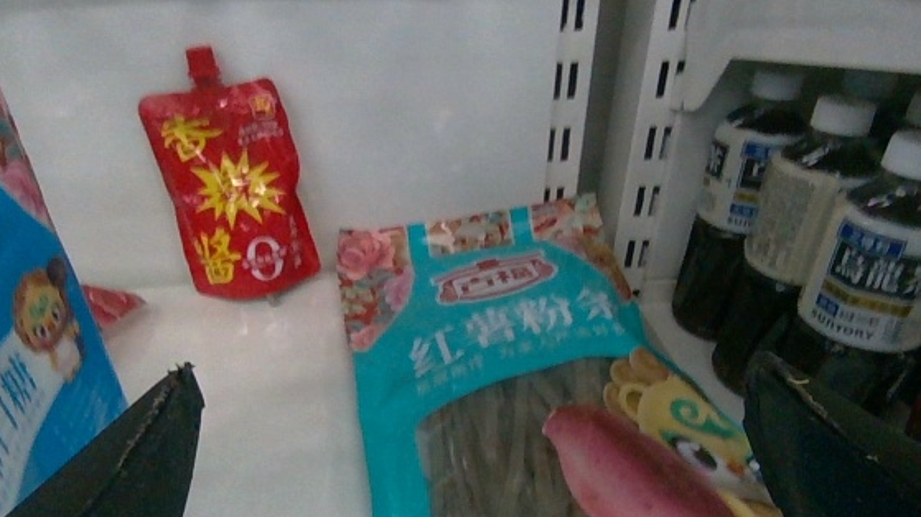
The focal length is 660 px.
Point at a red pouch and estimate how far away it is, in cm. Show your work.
Position in the image: (229, 190)
Edges: (191, 48), (270, 294)
Size in pixels = √((270 - 191)² + (294 - 48)²) = 258 px
True size ≈ 17.3 cm
Distance = focal length × true size / size in pixels = 660 × 17.3 / 258 = 44.3 cm
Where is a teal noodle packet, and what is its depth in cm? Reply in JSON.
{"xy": [526, 412], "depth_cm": 32.1}
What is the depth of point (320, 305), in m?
0.473
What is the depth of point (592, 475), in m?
0.283
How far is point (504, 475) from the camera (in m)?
0.299
